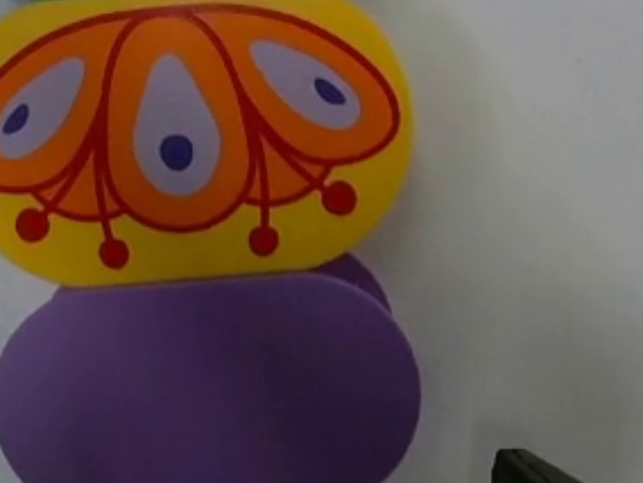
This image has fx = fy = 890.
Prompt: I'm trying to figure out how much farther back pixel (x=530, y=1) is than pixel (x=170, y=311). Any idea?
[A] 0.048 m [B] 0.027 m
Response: B

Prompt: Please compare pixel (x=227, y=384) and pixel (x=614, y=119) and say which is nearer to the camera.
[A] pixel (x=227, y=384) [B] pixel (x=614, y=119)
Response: A

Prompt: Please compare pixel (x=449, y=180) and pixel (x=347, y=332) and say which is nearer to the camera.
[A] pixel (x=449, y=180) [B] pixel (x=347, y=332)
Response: B

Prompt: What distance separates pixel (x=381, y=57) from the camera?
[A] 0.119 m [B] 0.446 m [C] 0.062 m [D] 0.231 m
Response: A

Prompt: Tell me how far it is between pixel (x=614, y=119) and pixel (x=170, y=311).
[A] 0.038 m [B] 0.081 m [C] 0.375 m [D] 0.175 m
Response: B

